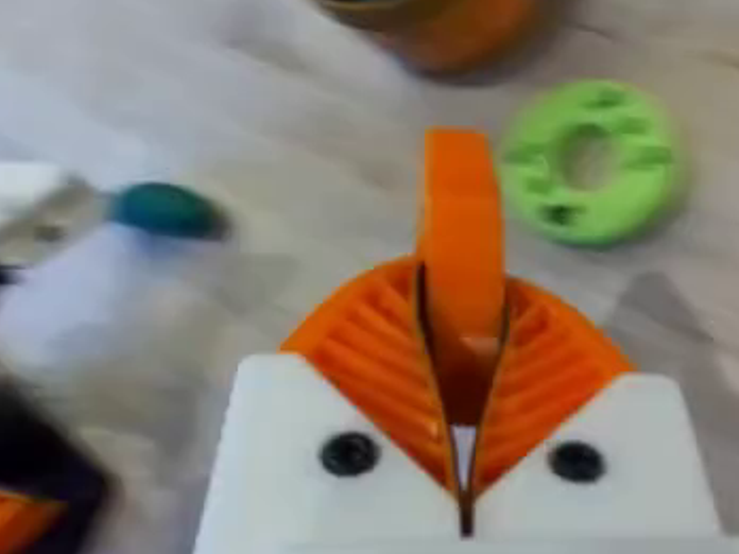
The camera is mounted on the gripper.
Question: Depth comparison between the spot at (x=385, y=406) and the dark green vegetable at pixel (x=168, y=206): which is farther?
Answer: the dark green vegetable at pixel (x=168, y=206)

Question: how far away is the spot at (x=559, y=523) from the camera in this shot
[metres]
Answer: 0.115 meters

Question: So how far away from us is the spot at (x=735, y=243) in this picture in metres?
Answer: 0.370 meters

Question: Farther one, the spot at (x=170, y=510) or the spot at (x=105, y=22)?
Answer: the spot at (x=105, y=22)

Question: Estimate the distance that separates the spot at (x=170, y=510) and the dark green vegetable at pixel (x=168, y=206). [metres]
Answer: 0.187 meters

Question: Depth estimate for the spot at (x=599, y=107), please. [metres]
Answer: 0.408 meters

